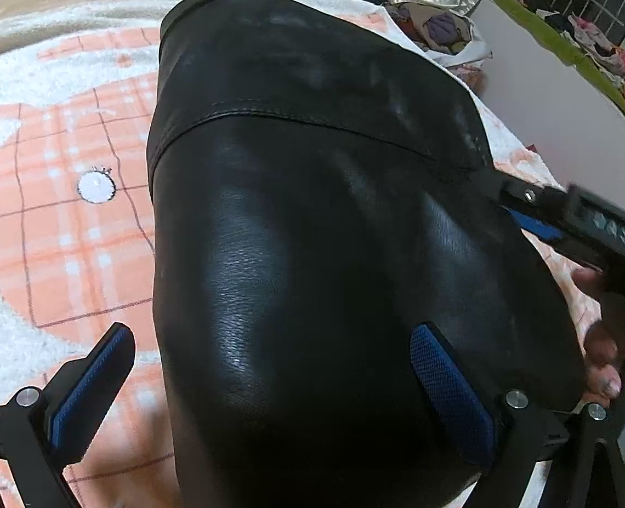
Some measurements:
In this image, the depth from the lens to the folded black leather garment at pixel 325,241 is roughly 4.1 inches.
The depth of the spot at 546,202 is 5.5 inches.
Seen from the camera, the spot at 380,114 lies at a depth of 5.5 inches.
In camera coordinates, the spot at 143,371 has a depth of 5.4 inches.
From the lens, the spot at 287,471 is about 3.1 inches away.
